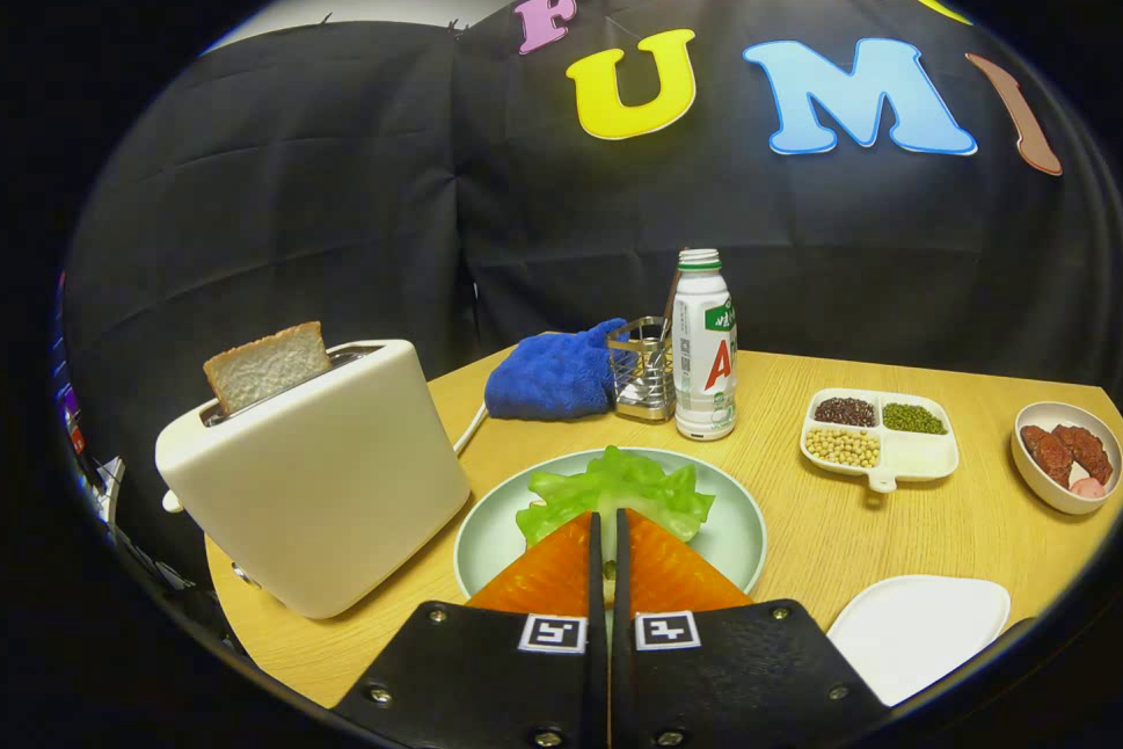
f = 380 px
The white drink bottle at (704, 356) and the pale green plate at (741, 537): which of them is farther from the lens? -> the white drink bottle
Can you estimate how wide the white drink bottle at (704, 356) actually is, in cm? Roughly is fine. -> roughly 6 centimetres
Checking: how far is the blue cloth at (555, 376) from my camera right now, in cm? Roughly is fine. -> roughly 46 centimetres
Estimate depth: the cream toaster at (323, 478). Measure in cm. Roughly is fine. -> roughly 17 centimetres
